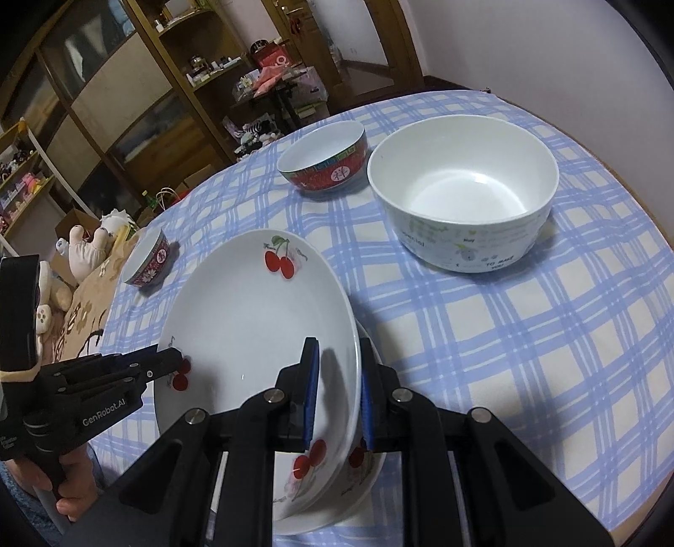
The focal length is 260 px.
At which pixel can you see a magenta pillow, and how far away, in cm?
not found
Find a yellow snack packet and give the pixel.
no yellow snack packet in view
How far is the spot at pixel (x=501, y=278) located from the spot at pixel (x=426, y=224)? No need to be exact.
~8 cm
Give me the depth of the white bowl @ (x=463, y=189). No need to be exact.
~22 cm
